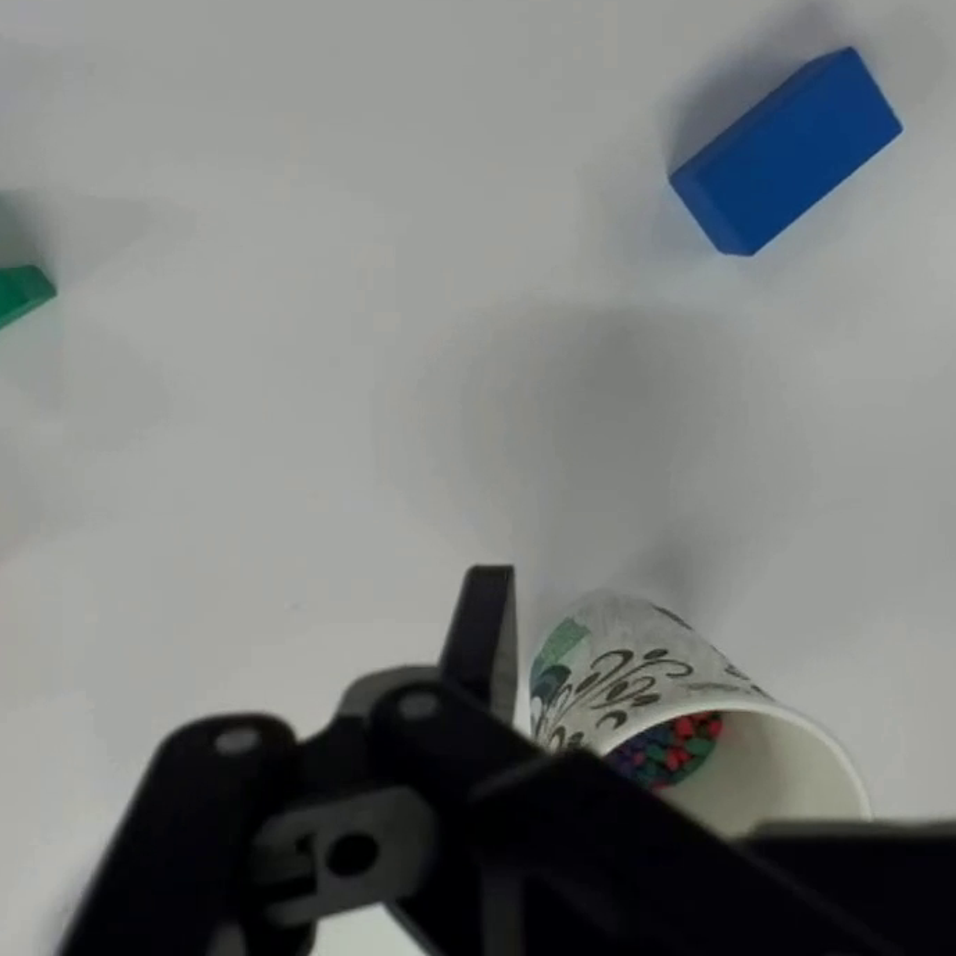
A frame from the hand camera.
length estimate for the blue block (metres): 0.06
the blue block real width (metres): 0.03
distance camera to the patterned paper cup (metres): 0.31
